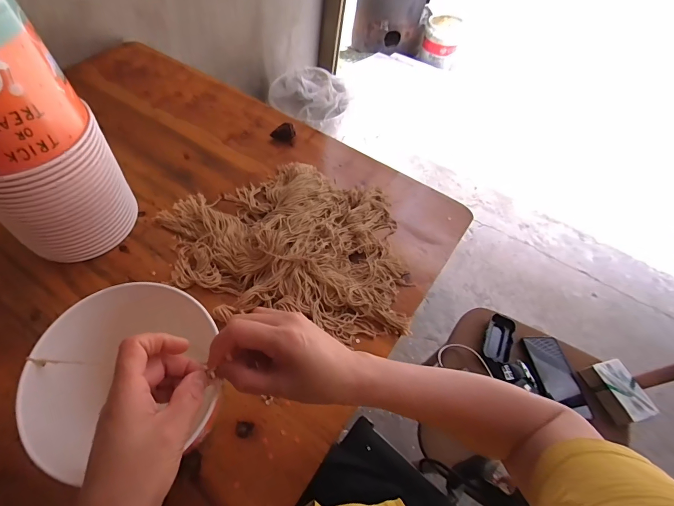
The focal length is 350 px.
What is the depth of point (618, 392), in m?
0.670
